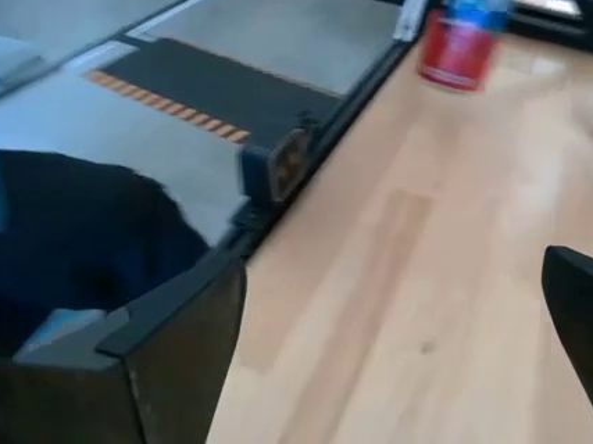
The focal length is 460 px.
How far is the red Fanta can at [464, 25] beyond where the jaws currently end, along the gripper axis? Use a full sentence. The gripper's remaining advance to be level with the red Fanta can at [464, 25] is 0.359 m.
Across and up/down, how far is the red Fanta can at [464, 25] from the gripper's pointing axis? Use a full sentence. In the end effector's frame, pointing the fingers straight at the red Fanta can at [464, 25] calls for a shift of 0.095 m right and 0.058 m up.
